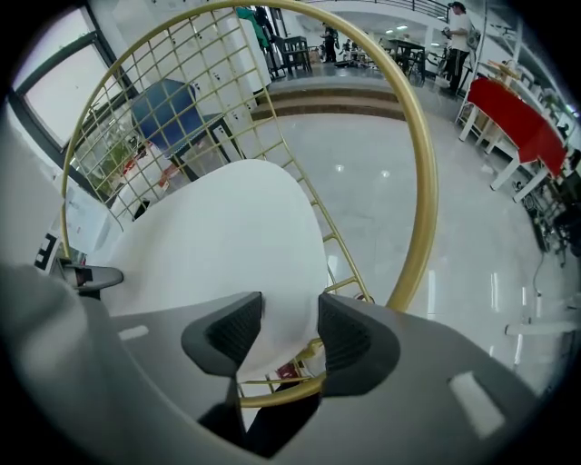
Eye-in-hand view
Is it pixel (x=303, y=152) or pixel (x=356, y=116) that's closer to the camera?
A: pixel (x=303, y=152) B: pixel (x=356, y=116)
A
Estimate the camera's range to pixel (x=315, y=166).
A: 820 mm B: 392 mm
A
is pixel (x=205, y=143) more distant from the lens than pixel (x=293, y=113)
A: No B: Yes
A
